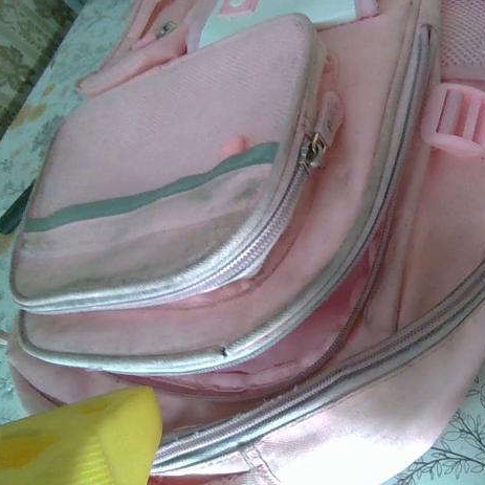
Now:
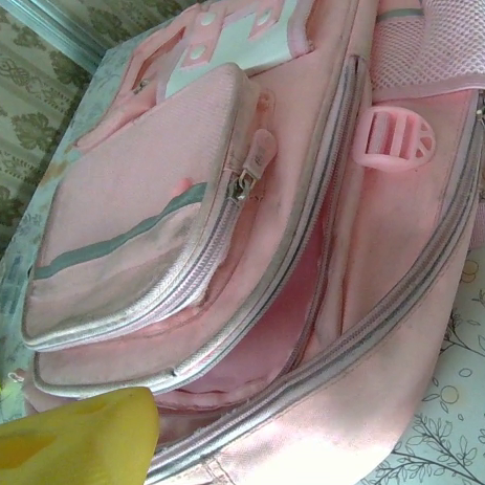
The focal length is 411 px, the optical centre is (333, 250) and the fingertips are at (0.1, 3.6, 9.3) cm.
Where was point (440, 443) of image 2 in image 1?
[479, 440]
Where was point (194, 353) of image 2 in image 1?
[250, 332]
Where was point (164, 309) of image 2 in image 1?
[217, 280]
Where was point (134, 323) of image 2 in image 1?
[177, 293]
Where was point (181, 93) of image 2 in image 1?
[226, 42]
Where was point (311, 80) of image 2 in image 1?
[380, 45]
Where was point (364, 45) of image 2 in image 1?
[436, 15]
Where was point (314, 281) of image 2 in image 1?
[369, 263]
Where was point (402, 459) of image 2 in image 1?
[437, 454]
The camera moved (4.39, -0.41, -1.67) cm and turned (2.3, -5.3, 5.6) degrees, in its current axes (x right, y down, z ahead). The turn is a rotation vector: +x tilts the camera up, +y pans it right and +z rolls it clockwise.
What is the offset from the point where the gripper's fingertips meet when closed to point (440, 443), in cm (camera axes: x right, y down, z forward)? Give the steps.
Match in image 1: (479, 440)
Lens distortion: small
With the camera's turn undone = (479, 440) rotated by (-2.3, 5.3, -5.6) degrees = (547, 451)
Shift in x = 547 - 440 = 107 px
Pixels from centre = 547 - 333 = 214 px
Depth = (focal length * move right - pixels from centre * move ahead) / shift = (411 * 4.39 - 214 * (-1.67)) / 107 = (1804.29 - (-357.38)) / 107 = 2161.67 / 107 = 20.2 cm
Right of the camera = (x - centre x) * depth / focal length = (440 - 333) * 20.2 / 411 = 5.3 cm
Down from the camera = (y - centre y) * depth / focal length = (443 - 250) * 20.2 / 411 = 9.5 cm
From the fingertips = (right, down, depth) - fingertips = (5.3, 9.5, 20.2) - (0.1, 3.6, 9.3) = (5.2, 5.9, 10.9) cm
If I closed now, would that point be between the fingertips? no
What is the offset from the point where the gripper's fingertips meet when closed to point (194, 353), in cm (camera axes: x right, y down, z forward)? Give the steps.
Match in image 1: (250, 332)
Lens distortion: small
With the camera's turn undone = (250, 332) rotated by (-2.3, 5.3, -5.6) degrees = (297, 354)
Shift in x = 297 - 194 = 103 px
Pixels from centre = 297 - 333 = -36 px
Depth = (focal length * move right - pixels from centre * move ahead) / shift = (411 * 4.39 - (-36) * (-1.67)) / 103 = (1804.29 - 60.12) / 103 = 1744.17 / 103 = 16.9 cm
Right of the camera = (x - centre x) * depth / focal length = (194 - 333) * 16.9 / 411 = -5.7 cm
Down from the camera = (y - centre y) * depth / focal length = (353 - 250) * 16.9 / 411 = 4.2 cm
From the fingertips = (right, down, depth) - fingertips = (-5.7, 4.2, 16.9) - (0.1, 3.6, 9.3) = (-5.8, 0.6, 7.6) cm
If I closed now, would that point be between the fingertips? no
